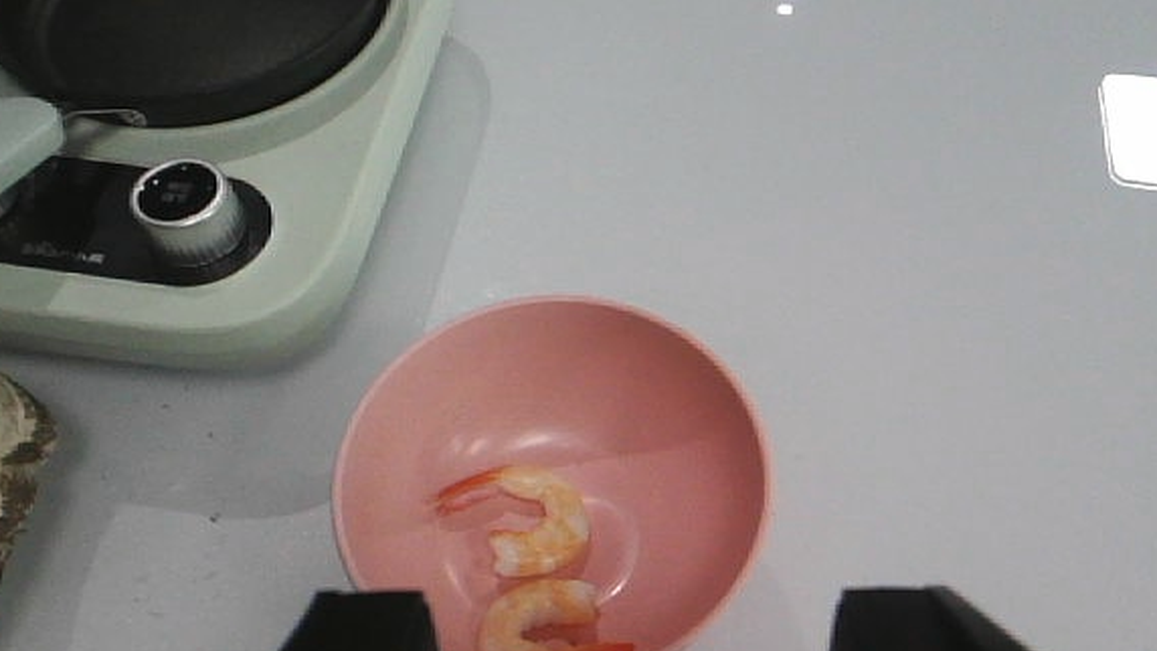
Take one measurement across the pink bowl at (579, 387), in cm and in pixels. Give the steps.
Real span ≈ 13.0 cm
Opposite edges: (407, 354), (704, 624)
Span in pixels = √((704 - 407)² + (624 - 354)²) = 401 px
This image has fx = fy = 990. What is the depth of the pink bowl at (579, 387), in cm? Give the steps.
Depth = focal length × real span / span in pixels = 990 × 13.0 / 401 = 32.1 cm
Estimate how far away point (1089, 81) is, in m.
0.487
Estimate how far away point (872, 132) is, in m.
0.469
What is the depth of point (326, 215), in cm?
36.1
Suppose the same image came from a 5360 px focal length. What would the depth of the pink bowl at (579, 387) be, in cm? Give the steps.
Depth = focal length × real span / span in pixels = 5360 × 13.0 / 401 = 173.8 cm
